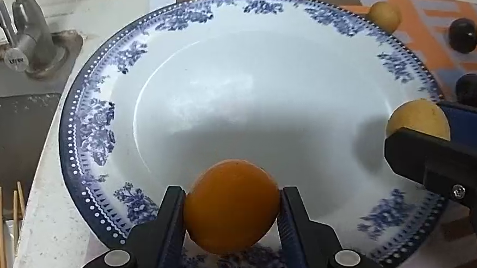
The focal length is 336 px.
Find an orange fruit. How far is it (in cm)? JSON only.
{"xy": [233, 207], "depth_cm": 10.3}
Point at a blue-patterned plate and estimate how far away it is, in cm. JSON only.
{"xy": [94, 117], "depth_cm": 16.7}
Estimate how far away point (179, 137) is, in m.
0.17
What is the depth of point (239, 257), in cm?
11.9
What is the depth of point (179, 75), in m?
0.20
